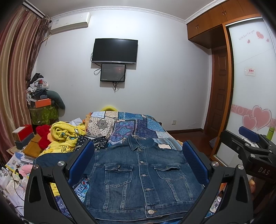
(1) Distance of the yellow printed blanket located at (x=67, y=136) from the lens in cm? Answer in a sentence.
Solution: The distance from the camera to the yellow printed blanket located at (x=67, y=136) is 60 centimetres.
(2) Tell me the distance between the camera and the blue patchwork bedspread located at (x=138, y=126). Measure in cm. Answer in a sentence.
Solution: In camera coordinates, the blue patchwork bedspread located at (x=138, y=126) has a depth of 90 centimetres.
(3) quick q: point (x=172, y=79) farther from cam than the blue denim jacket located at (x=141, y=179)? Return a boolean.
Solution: True
